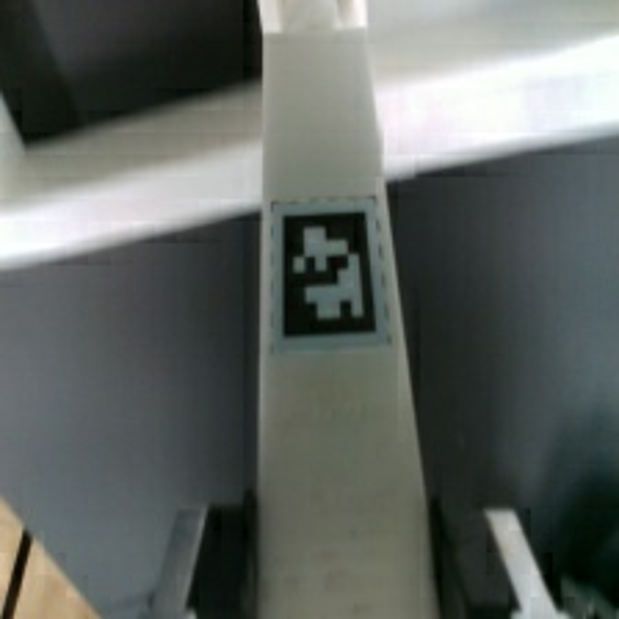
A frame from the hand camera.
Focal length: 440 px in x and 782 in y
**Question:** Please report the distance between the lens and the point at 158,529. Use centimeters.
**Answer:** about 42.1cm

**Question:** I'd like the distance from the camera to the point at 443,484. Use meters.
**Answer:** about 0.391m

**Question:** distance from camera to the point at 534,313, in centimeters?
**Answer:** about 29.6cm

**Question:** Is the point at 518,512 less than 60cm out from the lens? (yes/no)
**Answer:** yes

